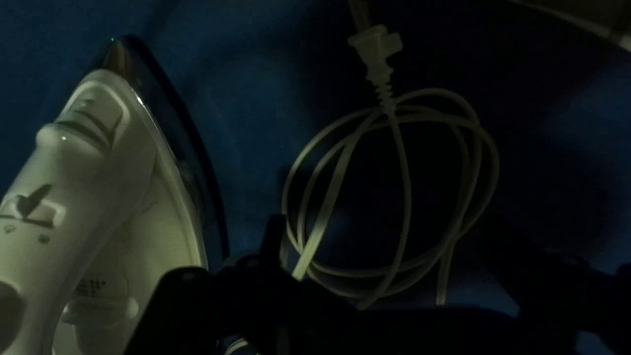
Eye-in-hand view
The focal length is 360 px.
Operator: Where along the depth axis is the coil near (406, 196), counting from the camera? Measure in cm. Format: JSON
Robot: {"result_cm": 22.4}
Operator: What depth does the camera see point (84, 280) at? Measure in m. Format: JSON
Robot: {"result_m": 0.194}
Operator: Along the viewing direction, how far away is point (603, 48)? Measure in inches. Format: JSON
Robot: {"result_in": 7.6}
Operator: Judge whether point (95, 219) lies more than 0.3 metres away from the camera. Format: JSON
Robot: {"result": false}
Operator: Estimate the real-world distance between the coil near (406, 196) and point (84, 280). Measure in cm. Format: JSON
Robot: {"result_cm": 18.8}
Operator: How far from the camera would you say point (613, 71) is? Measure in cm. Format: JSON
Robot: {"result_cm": 19.6}
